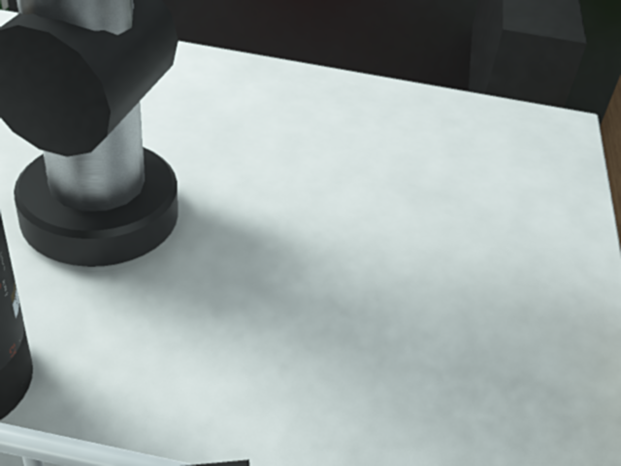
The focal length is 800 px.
From this vantage point, how far off is the point at x=100, y=13? Use centimeters. A rough figure will do. Write numbers in words.
Forty-eight centimetres
what's the real distance the point at x=112, y=367 to the point at x=46, y=137
Use centimeters. A rough figure will do. Write numbers in words.
Fifteen centimetres
Tell me how far into the scene the point at x=568, y=250 sits, measured from the camera. Use centimeters. A rough figure will do. Write numbers in words.
Sixty-four centimetres
What's the 3D distance the point at x=100, y=13 to the point at x=568, y=250? Use centimeters. A rough figure will do. Write numbers in words.
Forty centimetres
